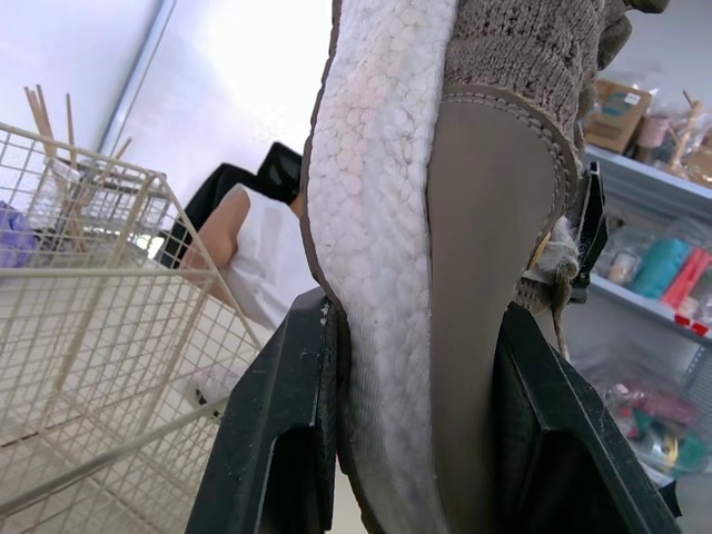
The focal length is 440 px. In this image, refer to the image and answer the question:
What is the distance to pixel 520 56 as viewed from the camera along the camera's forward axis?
0.08 metres

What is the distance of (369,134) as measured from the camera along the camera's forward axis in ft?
0.24

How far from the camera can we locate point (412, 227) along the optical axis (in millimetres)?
68

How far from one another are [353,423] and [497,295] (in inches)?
1.22

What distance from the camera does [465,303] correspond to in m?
0.07

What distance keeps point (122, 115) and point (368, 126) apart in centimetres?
107.4

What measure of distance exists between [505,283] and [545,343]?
11 mm

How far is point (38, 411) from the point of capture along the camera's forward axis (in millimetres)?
349

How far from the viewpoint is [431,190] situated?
0.230ft

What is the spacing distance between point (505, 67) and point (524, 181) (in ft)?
0.07

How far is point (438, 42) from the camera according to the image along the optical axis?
0.251ft

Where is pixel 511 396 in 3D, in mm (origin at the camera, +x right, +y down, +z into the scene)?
(22, 19, 62)

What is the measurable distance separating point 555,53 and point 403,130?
3.6cm

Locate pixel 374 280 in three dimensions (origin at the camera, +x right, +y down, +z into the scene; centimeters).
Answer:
(0.3, 0.3, 6.8)

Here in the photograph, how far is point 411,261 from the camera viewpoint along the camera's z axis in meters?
0.07

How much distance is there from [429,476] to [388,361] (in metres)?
0.02

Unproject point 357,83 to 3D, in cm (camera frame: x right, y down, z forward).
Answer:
(0.0, -3.2, 7.7)

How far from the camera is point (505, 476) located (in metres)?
0.06
